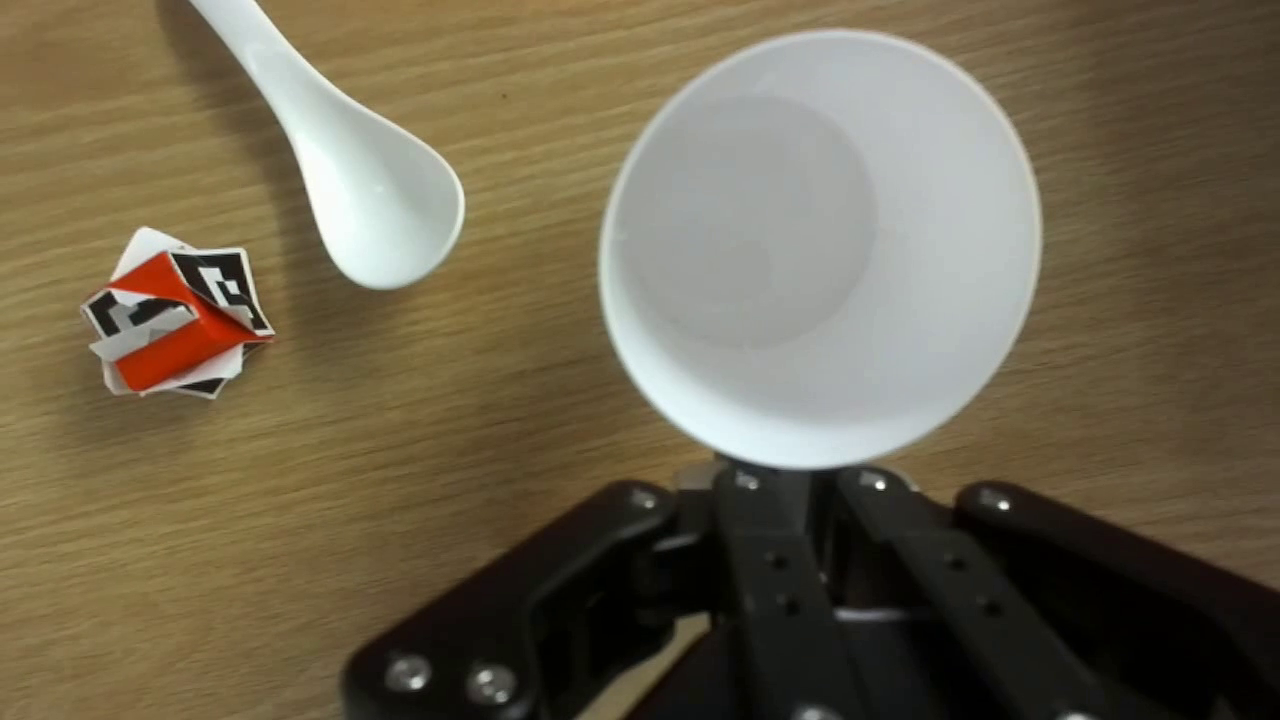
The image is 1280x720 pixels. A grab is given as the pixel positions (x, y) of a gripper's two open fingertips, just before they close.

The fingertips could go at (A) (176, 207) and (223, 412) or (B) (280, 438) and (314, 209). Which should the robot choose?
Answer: A

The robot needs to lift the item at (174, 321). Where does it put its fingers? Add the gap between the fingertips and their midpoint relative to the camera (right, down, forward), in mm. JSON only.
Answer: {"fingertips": [[196, 431], [212, 200]], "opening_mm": 67, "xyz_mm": [-126, -14, 213]}

